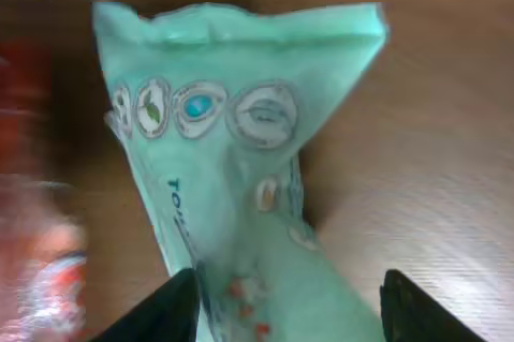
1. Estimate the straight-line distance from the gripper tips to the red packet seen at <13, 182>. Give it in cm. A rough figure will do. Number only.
9
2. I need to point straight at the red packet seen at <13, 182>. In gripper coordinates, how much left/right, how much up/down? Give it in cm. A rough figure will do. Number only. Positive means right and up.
(-8, 2)
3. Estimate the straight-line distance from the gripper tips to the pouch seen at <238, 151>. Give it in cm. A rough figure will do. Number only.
4
